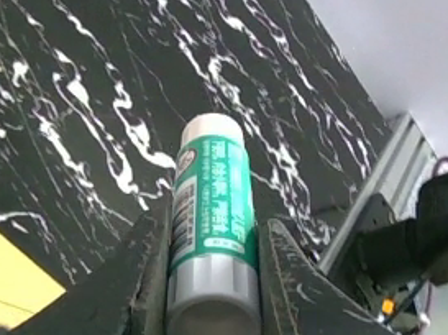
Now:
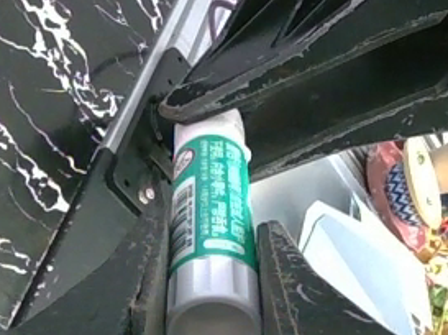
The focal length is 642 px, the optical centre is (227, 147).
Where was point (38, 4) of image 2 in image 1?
[276, 147]
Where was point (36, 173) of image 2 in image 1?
hidden
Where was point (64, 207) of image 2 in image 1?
hidden
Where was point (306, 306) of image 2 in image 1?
on the gripper
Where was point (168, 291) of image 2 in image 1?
moved
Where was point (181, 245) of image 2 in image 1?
moved
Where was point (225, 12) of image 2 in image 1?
[424, 167]
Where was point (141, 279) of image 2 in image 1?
on the gripper
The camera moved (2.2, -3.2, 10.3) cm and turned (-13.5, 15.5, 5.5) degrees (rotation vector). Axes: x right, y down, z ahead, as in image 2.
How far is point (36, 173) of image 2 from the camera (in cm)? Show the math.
Same point in image 1: hidden, so can't triangulate
Depth by eye: about 44.9 cm
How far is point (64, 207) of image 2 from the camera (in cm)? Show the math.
Same point in image 1: hidden, so can't triangulate
Depth by eye: about 46.0 cm
